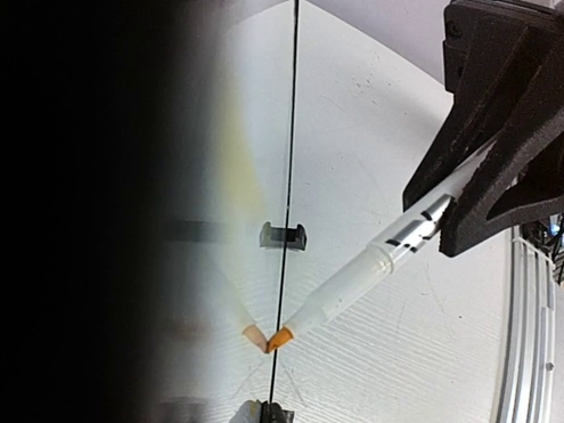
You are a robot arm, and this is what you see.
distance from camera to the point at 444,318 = 38.1 centimetres.
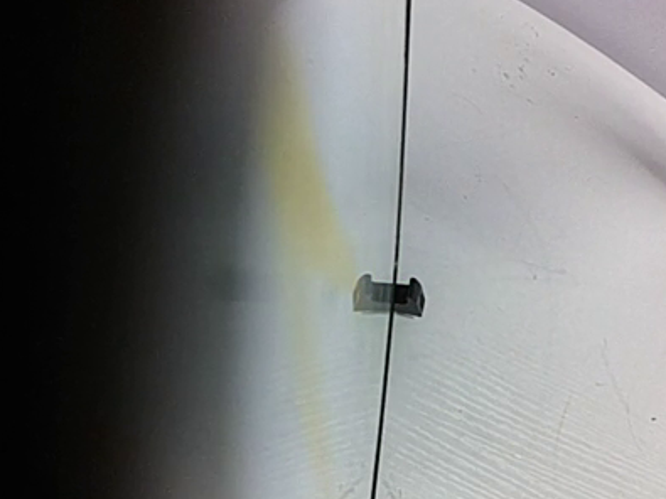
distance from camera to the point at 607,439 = 34.8 centimetres.
